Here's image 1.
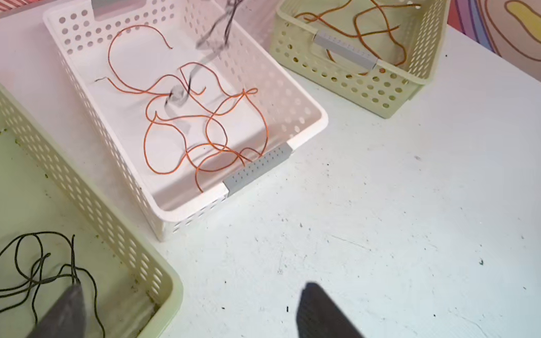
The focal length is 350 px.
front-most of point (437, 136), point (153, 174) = Point (153, 174)
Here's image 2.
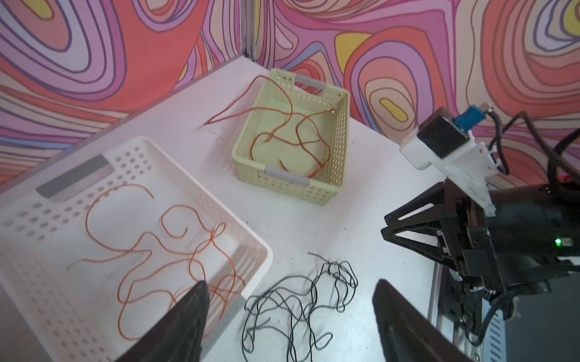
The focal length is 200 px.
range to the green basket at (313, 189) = 0.377m
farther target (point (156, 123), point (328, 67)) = Point (328, 67)
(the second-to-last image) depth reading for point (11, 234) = 0.303m
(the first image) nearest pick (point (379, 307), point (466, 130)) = Point (379, 307)
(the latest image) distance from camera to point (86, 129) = 0.428m
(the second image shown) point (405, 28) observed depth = 0.460m
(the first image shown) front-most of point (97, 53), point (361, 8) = Point (97, 53)
